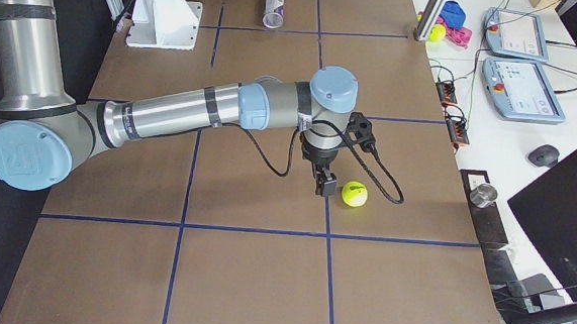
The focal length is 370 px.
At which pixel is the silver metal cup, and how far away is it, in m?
(484, 195), 1.083 m
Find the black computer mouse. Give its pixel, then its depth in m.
(546, 155), 1.237 m
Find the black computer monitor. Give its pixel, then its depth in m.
(546, 209), 0.891 m
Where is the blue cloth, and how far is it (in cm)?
(453, 14), 164.8 cm
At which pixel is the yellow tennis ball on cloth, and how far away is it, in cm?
(438, 32), 155.1 cm
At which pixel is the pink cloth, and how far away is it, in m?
(463, 35), 1.579 m
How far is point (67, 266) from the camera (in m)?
0.96
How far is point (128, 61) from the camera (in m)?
1.37
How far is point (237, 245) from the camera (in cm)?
98.9
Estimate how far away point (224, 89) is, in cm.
73.0
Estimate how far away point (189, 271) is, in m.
0.95
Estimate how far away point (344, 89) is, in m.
0.58
